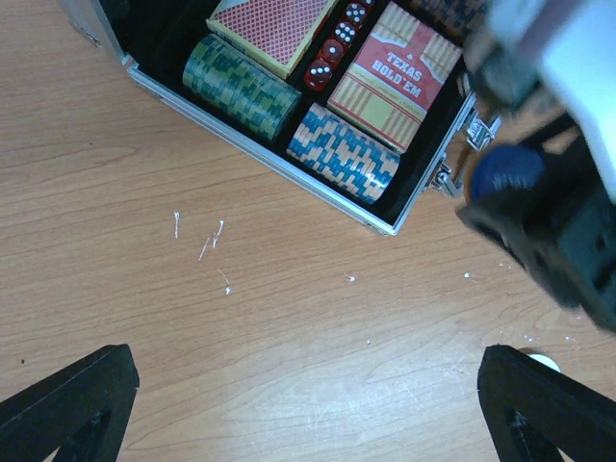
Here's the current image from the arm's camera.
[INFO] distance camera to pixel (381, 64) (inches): 10
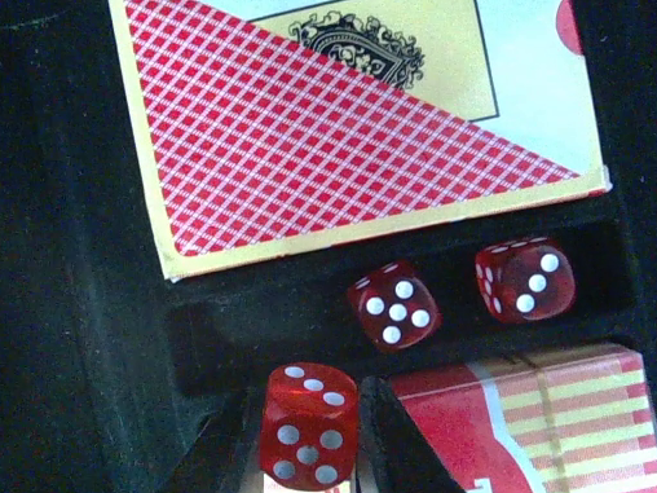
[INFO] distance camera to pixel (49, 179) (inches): 5
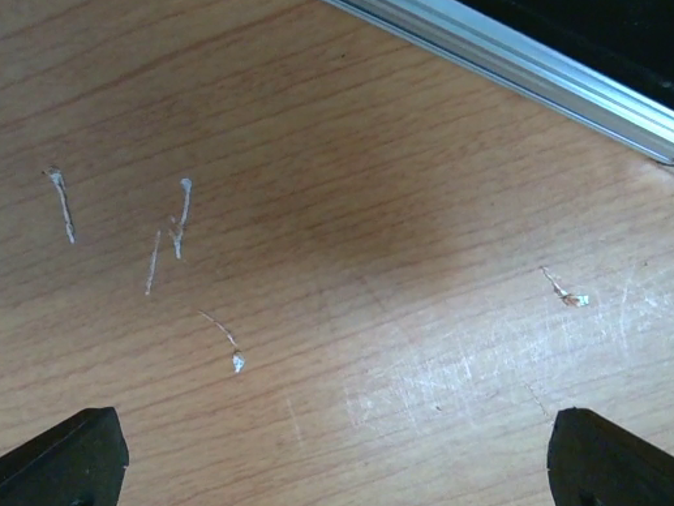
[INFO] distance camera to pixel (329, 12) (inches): 5
